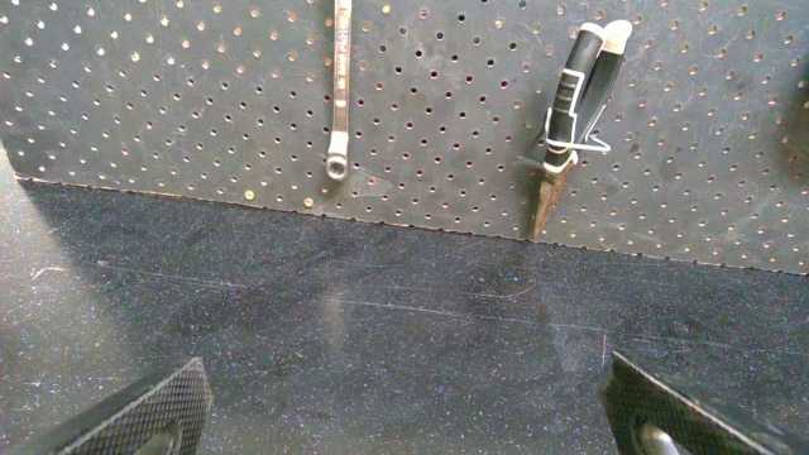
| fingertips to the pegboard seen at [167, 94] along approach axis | 9.6 in. |
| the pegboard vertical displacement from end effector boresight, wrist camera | 1.0 in up. |
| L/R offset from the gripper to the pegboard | 7.6 in left. |
